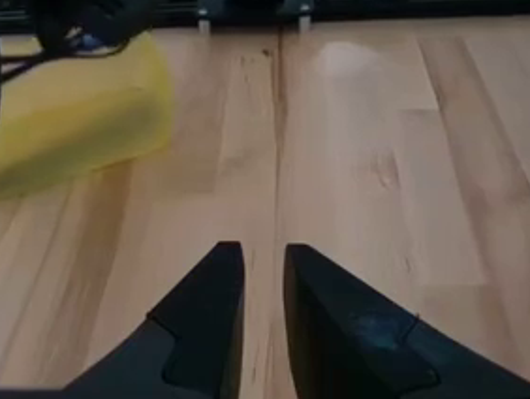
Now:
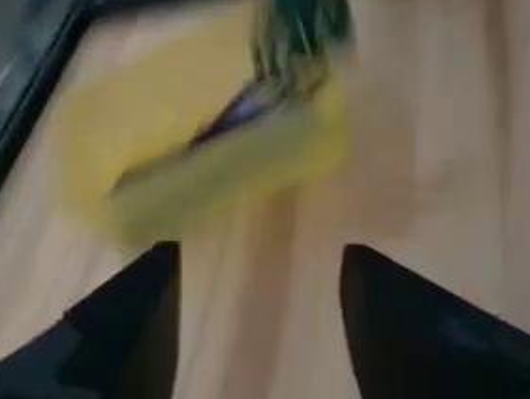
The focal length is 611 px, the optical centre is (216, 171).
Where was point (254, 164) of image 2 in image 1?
[101, 136]
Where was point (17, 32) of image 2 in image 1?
out of view
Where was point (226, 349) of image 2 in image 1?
[68, 263]
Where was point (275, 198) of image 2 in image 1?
[112, 168]
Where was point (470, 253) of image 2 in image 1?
[253, 202]
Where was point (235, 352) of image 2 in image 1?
[76, 265]
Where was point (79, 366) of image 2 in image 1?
on the gripper
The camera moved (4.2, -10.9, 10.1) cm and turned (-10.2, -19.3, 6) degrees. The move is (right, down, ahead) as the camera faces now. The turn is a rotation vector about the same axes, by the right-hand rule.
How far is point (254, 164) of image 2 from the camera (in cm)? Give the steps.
Same point in image 1: (101, 136)
Lens distortion: small
Without the rotation = (101, 136) rotated by (10.2, 19.3, -6) degrees = (300, 26)
Parallax in y = 26 - 164 = -138 px
Pixels from centre = 26 - 171 = -145 px
Depth = (focal length · move down - pixels from centre · move ahead) / parallax = (611 · (-10.9) - (-145) · 10.1) / (-138) = (-6659.9 - (-1464.5)) / (-138) = -5195.4 / (-138) = 37.6 cm
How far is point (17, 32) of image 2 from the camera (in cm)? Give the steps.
Same point in image 1: out of view, so can't triangulate
Depth ≈ 261.5 cm
